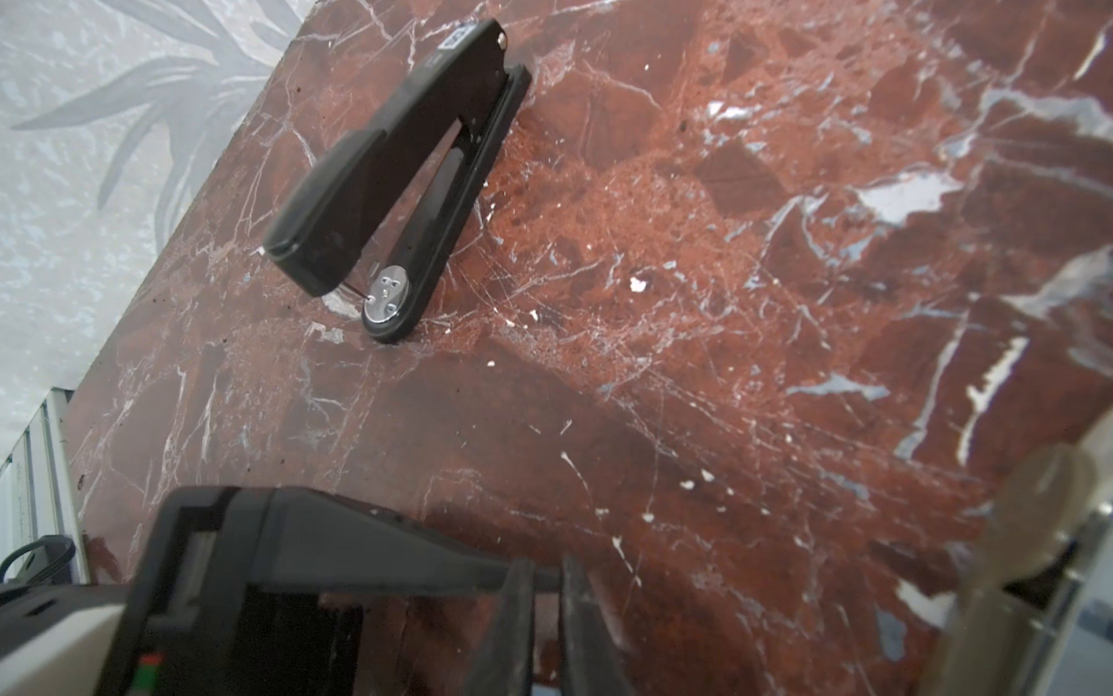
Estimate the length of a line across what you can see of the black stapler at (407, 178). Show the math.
True span ~ 14.2 cm
Opposite edges: (333, 290), (505, 34)
Apparent span = sqrt((505 - 333)**2 + (290 - 34)**2) = 308 px
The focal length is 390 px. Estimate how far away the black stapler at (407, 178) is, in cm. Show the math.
Distance from the camera = focal length * true span / apparent span = 390 * 14.2 / 308 = 18.0 cm
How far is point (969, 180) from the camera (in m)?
0.107
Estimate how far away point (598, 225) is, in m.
0.159
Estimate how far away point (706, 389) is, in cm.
12.1
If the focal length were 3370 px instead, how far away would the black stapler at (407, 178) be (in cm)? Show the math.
Distance from the camera = focal length * true span / apparent span = 3370 * 14.2 / 308 = 155.4 cm
